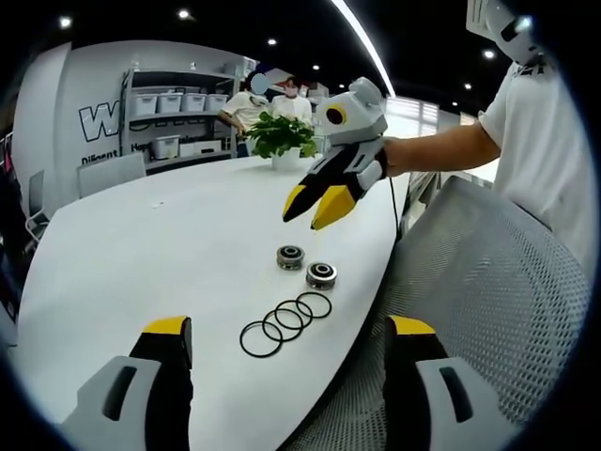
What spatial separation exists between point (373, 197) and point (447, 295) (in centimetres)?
55.5

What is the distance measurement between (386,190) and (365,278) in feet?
2.146

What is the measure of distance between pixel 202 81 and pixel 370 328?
3049mm

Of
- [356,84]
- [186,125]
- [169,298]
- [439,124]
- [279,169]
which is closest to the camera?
[356,84]

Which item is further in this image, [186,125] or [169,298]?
[186,125]

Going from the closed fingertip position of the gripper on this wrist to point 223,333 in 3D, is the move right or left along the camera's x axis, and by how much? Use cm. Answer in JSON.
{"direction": "left", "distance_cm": 8.0}

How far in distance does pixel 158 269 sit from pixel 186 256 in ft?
0.177

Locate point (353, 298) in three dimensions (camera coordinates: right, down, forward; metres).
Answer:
(0.076, 0.092, 0.242)

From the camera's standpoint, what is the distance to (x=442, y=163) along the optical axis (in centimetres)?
25.3

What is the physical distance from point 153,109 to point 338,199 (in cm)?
229.9

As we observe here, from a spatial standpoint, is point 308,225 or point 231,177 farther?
point 231,177

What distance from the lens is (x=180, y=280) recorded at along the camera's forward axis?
0.789 ft

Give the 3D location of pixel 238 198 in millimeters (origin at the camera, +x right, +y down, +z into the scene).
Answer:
(-168, -87, 560)

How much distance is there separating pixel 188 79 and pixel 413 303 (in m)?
2.911

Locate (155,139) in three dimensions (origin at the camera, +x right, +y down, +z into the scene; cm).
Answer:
(-166.4, -105.6, 175.2)

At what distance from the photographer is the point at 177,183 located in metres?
0.709

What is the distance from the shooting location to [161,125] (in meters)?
1.935

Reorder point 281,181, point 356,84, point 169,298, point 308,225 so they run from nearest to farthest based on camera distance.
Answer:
point 356,84 → point 169,298 → point 308,225 → point 281,181

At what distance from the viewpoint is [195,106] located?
1.795m

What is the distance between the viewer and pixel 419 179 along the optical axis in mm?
1017

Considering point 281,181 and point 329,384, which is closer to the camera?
point 329,384

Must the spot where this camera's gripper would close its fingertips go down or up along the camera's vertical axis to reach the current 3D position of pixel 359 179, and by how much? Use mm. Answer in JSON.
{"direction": "up", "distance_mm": 107}

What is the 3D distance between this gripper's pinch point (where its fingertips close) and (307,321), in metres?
0.102

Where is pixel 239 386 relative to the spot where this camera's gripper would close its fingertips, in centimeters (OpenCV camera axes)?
(-5.2, 8.0, 1.3)

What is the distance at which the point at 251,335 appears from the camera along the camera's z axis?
0.182 meters

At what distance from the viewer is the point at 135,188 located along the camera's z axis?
0.661 metres

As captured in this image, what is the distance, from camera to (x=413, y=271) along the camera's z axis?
260 millimetres
